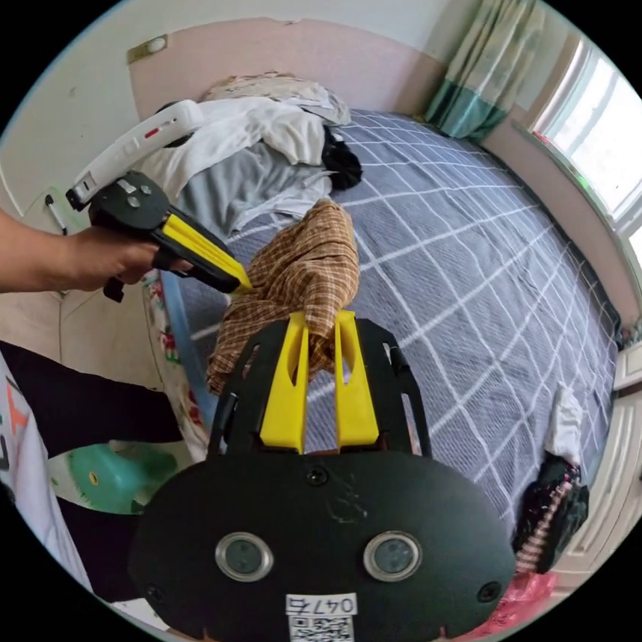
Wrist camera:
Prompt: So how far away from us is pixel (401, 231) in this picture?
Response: 21.0in.

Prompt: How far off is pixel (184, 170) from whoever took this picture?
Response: 14.0in.

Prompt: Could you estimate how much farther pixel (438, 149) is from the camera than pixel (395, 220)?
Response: 11.9in.

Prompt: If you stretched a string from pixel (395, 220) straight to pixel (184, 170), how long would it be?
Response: 22.8in.

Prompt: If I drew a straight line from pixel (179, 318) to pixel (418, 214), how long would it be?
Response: 28.1in.

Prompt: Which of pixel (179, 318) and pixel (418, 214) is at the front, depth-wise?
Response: Pixel (179, 318).

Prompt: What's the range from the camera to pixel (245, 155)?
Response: 16.4in.

